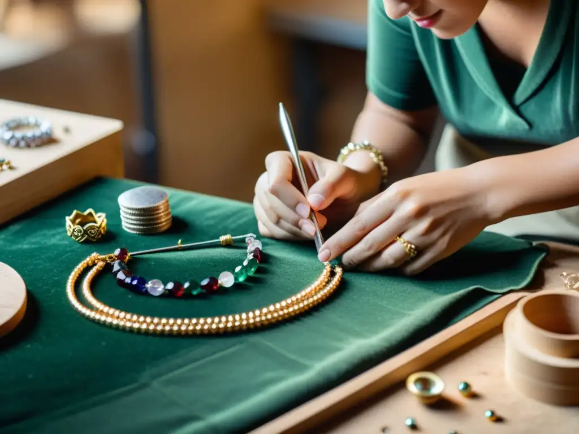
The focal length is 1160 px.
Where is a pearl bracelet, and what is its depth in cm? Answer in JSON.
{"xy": [372, 156], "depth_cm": 100.1}
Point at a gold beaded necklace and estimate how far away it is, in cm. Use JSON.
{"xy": [194, 323], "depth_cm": 78.1}
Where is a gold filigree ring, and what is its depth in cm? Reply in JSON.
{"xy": [86, 225], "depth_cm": 90.9}
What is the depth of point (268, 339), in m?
0.775
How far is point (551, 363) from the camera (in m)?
0.707
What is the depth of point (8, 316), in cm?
77.6
